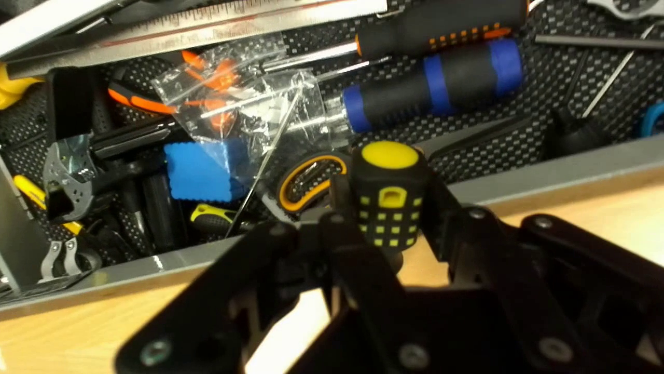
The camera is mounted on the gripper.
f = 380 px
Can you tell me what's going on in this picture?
A black robotic gripper holds a black and yellow handle in front of an open drawer cluttered with hand tools, plastic packaging and other odds and ends.

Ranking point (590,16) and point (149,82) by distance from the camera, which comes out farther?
point (149,82)

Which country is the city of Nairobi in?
Kenya

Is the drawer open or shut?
The drawer is open.

